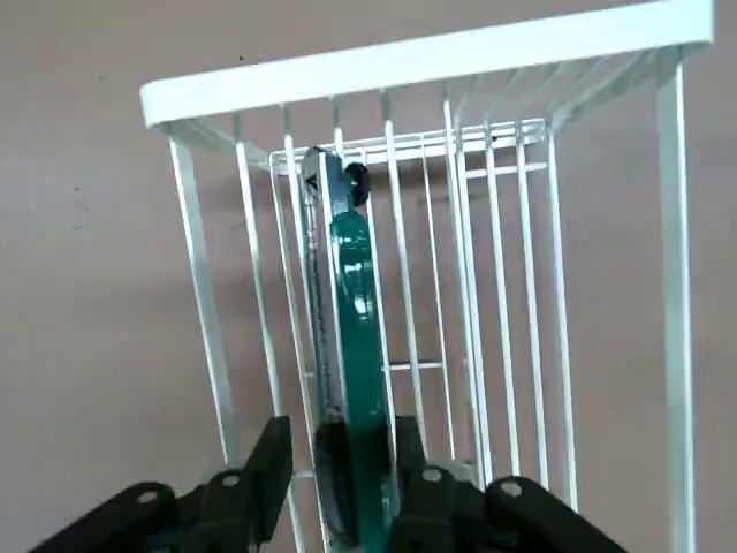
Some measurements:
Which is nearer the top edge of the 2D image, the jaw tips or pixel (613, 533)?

the jaw tips

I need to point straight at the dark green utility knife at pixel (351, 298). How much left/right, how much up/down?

right 0.2 centimetres / up 4.8 centimetres

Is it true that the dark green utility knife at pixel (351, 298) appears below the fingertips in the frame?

no

